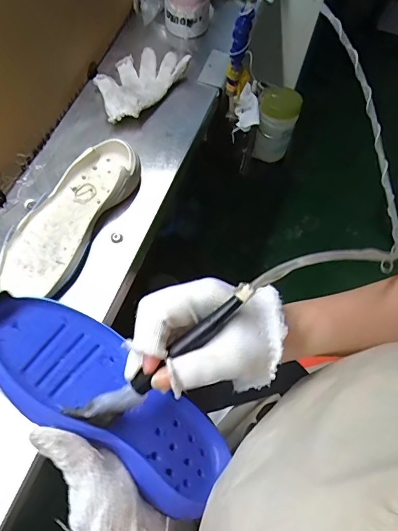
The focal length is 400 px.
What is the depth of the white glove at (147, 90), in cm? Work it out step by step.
Opposite edges: (104, 108), (190, 54)
Real size across the view ~ 17.1 cm
Size in pixels = sqrt((190 - 104)**2 + (108 - 54)**2) = 102 px
Distance = focal length * real size / size in pixels = 400 * 17.1 / 102 = 67.1 cm
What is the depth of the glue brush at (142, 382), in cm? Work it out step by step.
Opposite edges: (74, 417), (254, 291)
Real size across the view ~ 15.8 cm
Size in pixels = sqrt((254 - 74)**2 + (417 - 291)**2) = 220 px
Distance = focal length * real size / size in pixels = 400 * 15.8 / 220 = 28.7 cm
